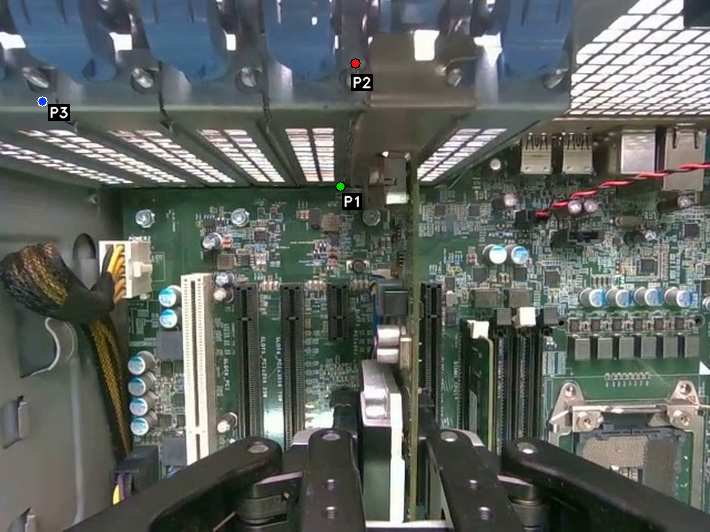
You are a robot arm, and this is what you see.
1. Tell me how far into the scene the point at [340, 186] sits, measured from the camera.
~19.5 cm.
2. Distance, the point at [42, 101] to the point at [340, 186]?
~12.3 cm.
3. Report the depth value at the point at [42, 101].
~8.5 cm.
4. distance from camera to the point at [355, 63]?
~8.5 cm.
